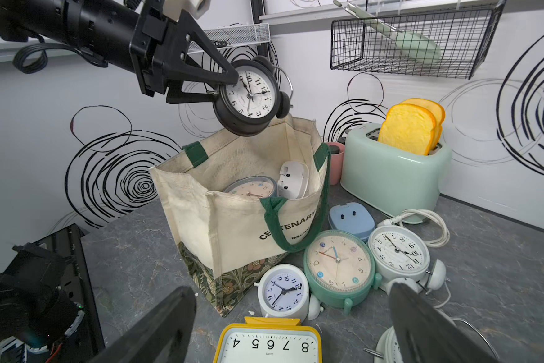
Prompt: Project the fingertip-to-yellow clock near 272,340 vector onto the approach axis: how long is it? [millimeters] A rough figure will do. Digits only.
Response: 108

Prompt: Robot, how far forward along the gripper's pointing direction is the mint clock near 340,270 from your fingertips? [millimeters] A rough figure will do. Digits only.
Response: 193

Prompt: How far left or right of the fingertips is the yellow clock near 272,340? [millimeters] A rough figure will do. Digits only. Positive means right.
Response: -30

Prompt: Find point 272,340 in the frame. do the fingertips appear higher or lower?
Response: Higher

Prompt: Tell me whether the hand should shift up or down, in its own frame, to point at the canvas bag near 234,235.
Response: down

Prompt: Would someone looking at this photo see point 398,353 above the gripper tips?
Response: No

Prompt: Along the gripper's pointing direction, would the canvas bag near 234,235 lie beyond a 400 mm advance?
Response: No

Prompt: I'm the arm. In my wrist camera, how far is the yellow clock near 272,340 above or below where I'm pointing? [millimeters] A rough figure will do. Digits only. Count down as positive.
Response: 245

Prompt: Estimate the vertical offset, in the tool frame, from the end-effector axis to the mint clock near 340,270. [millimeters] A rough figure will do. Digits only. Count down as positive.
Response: 210

